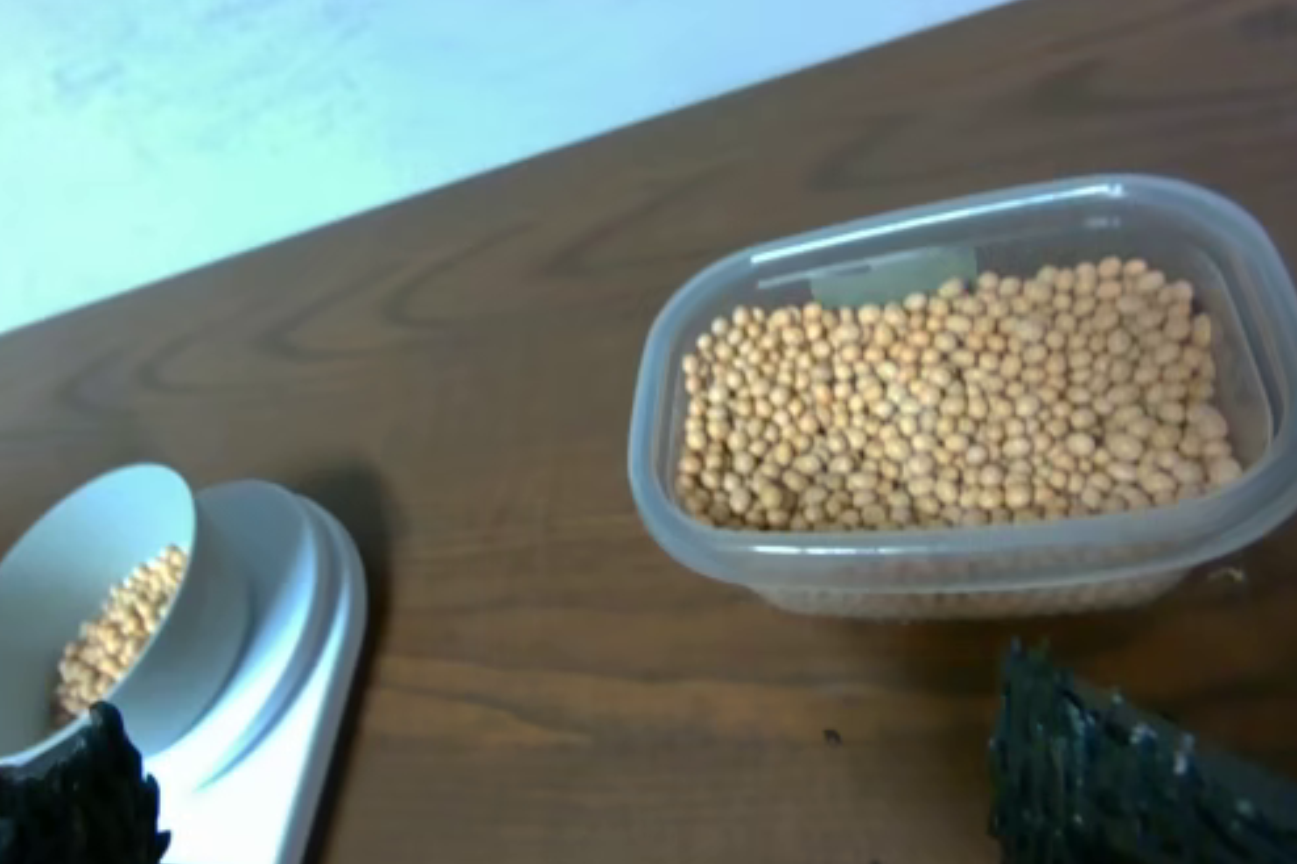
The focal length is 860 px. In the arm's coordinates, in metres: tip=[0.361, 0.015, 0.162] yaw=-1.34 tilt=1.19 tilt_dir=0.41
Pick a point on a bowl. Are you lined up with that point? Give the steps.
Bowl: pixel (1083, 563)
Where the gripper would land if lowered straight down: below the picture
Gap right in the picture ≈ 0.083 m
Gap up in the picture ≈ 0.070 m
Picture right, in the arm's axes = (cos(yaw), sin(yaw)) = (cos(-1.34), sin(-1.34)) = (0.229, -0.973)
Picture up, in the arm's axes = (-sin(yaw), cos(yaw)) = (0.973, 0.229)
Move = gap right × picture right + gap up × picture up = 0.083 × (0.229, -0.973) + 0.070 × (0.973, 0.229) = (0.087, -0.065) m
Target = tip + move = (0.361, 0.015) + (0.087, -0.065) = (0.448, -0.050) m
Length of the move = √(0.087² + (-0.065)²) = 0.109 m
Lined up (within 0.02 m)? 0.109 ≥ 0.02, so no
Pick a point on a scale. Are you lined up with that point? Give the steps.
Scale: pixel (242, 770)
Where the gripper would land if lowered straight down: below the picture
Gap right in the picture ≈ -0.186 m
Gap up in the picture ≈ 0.083 m
Picture right, in the arm's axes = (cos(yaw), sin(yaw)) = (cos(-1.34), sin(-1.34)) = (0.229, -0.973)
Picture up, in the arm's axes = (-sin(yaw), cos(yaw)) = (0.973, 0.229)
Move = gap right × picture right + gap up × picture up = -0.186 × (0.229, -0.973) + 0.083 × (0.973, 0.229) = (0.038, 0.200) m
Target = tip + move = (0.361, 0.015) + (0.038, 0.200) = (0.399, 0.215) m
Length of the move = √(0.038² + 0.200²) = 0.204 m
Lined up (within 0.02 m)? 0.204 ≥ 0.02, so no
